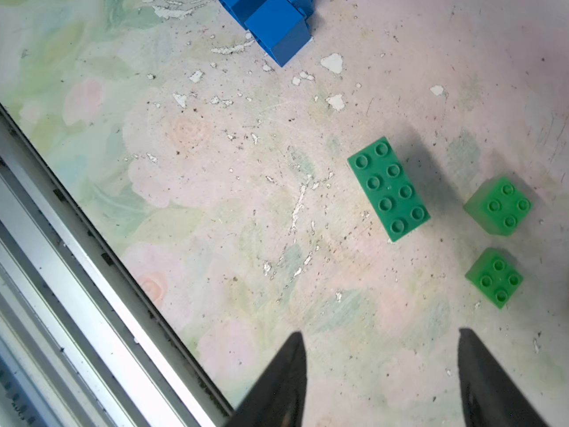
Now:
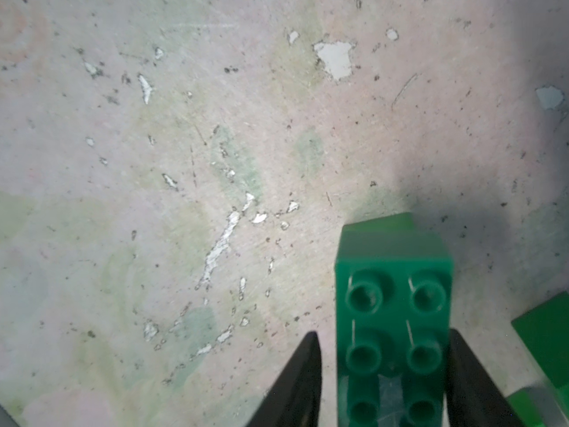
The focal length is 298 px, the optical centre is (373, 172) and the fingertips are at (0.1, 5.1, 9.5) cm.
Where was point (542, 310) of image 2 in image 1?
[476, 193]
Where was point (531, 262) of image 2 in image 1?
[460, 170]
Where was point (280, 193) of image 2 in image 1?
[323, 170]
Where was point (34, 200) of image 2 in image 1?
[205, 207]
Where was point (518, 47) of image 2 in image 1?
[415, 74]
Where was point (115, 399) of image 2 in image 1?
[250, 321]
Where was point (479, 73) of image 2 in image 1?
[401, 89]
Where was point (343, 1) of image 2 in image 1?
[334, 79]
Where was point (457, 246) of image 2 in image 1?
[418, 172]
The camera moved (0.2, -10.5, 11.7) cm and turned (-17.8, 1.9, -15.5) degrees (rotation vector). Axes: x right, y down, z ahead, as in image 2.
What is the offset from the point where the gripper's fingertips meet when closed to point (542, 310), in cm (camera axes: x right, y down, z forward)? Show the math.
Match in image 1: (476, 193)
Lens distortion: small
With the camera's turn undone = (476, 193) rotated by (17.8, -1.9, 15.5) degrees = (470, 126)
Parallax in y = 126 − 310 = -184 px
Pixels from centre = 126 − 172 = -46 px
Depth = (focal length × move down − pixels from centre × move ahead) ÷ parallax = (298 × (-10.5) − (-46) × 11.7) ÷ (-184) = (-3129 − (-538.2)) ÷ (-184) = -2590.8 ÷ (-184) = 14.1 cm
Right of the camera ≈ 8.0 cm
Down from the camera ≈ 6.1 cm
Offset = (right, down, depth) − fingertips = (8.0, 6.1, 14.1) − (0.1, 5.1, 9.5) = (7.9, 1.0, 4.6) cm
Between the fingers? no
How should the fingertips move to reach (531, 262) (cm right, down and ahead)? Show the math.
Match in image 1: (460, 170)
Lens distortion: small
With the camera's turn undone = (460, 170) rotated by (17.8, -1.9, 15.5) degrees = (463, 99)
Parallax in y = 99 − 262 = -163 px
Pixels from centre = 99 − 172 = -73 px
Depth = (focal length × move down − pixels from centre × move ahead) ÷ parallax = (298 × (-10.5) − (-73) × 11.7) ÷ (-163) = (-3129 − (-854.1)) ÷ (-163) = -2274.9 ÷ (-163) = 14.0 cm
Right of the camera ≈ 7.4 cm
Down from the camera ≈ 3.9 cm
Offset = (right, down, depth) − fingertips = (7.4, 3.9, 14.0) − (0.1, 5.1, 9.5) = (7.3, -1.2, 4.5) cm
Between the fingers? no
